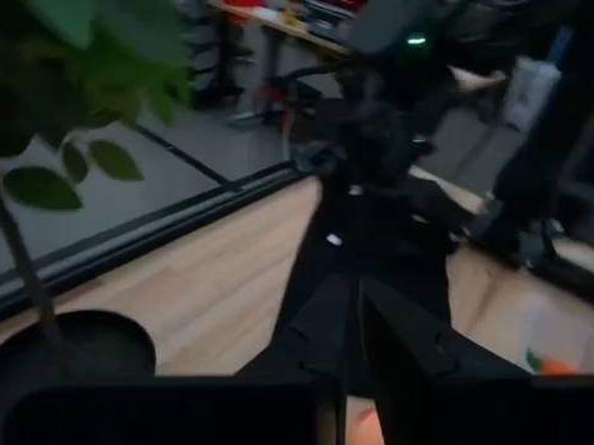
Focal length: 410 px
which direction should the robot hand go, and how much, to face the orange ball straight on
3cm right, 23cm down
